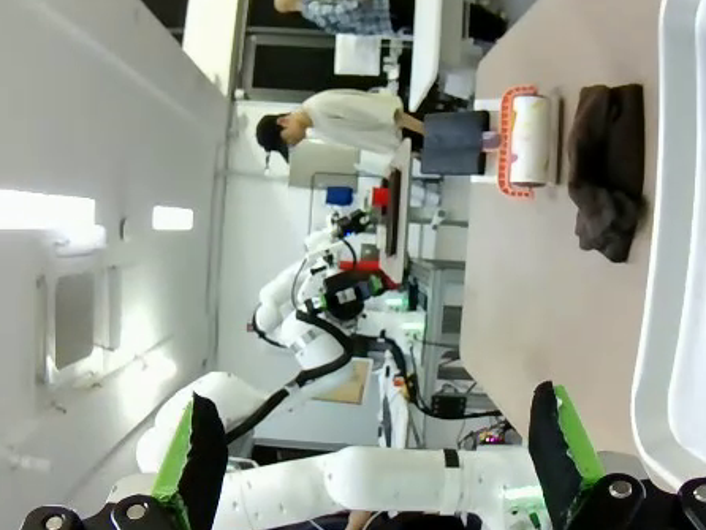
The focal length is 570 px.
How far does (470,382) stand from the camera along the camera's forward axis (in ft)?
8.11

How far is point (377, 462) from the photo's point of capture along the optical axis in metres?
0.91

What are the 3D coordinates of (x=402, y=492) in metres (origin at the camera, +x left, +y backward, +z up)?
(-0.081, -0.896, -0.375)

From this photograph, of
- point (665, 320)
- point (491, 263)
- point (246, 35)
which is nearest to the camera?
point (665, 320)

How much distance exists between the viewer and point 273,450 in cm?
601.7

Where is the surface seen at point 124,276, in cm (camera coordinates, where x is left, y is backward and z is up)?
(152.0, -363.5, -8.6)

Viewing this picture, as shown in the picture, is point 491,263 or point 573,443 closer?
point 573,443

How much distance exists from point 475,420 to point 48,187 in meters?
2.37

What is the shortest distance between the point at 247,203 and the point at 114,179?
257.8 centimetres

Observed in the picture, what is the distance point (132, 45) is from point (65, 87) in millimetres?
903

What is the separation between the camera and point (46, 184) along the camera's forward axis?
2628mm

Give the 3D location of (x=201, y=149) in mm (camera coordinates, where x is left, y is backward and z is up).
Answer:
(1400, -5128, 1057)

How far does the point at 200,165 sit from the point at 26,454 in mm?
3296

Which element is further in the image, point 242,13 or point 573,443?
point 242,13

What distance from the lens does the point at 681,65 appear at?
351mm

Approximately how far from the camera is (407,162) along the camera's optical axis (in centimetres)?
228.7

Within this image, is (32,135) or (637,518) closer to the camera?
(637,518)

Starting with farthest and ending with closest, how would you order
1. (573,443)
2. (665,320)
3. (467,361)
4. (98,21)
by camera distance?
1. (98,21)
2. (467,361)
3. (665,320)
4. (573,443)

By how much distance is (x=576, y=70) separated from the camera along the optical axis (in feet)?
1.93

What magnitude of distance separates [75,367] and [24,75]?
1627 mm

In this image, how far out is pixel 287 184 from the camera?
19.712 feet

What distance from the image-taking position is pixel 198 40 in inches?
218.59

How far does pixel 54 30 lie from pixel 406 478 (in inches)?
107.37
